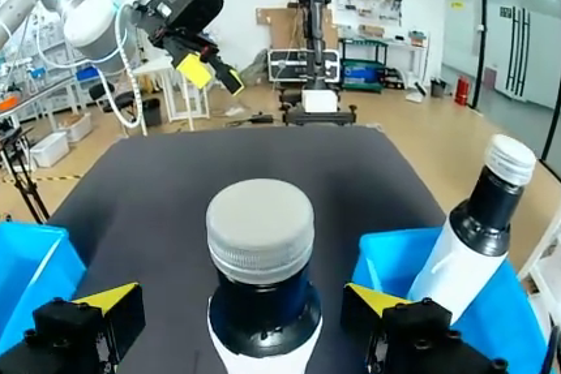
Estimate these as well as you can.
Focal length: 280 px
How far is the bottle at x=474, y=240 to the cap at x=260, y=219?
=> 16.9 centimeters
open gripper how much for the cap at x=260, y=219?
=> 3.7 centimeters
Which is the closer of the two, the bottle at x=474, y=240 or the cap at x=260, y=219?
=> the cap
